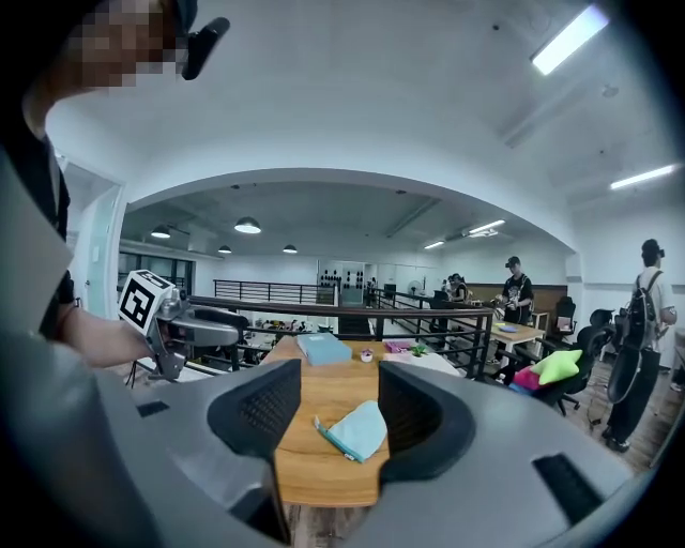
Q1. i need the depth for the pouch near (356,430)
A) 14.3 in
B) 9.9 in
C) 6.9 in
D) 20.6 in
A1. A

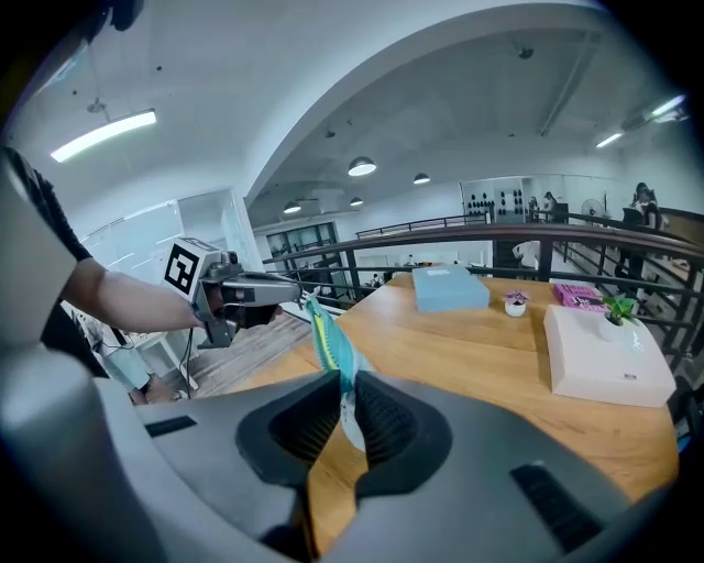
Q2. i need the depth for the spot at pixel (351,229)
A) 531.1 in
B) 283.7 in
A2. B

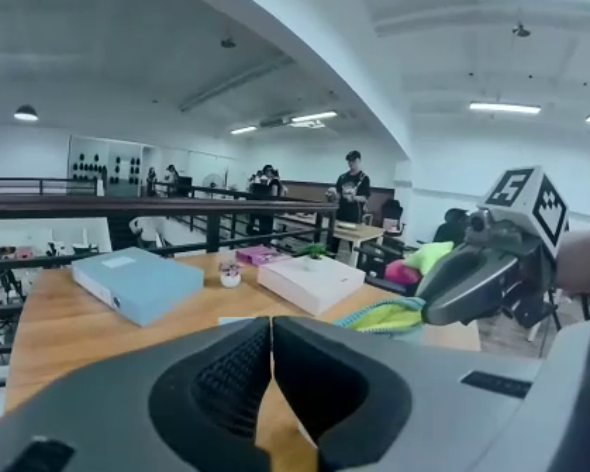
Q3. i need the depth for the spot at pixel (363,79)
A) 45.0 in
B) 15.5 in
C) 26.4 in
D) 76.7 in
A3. D

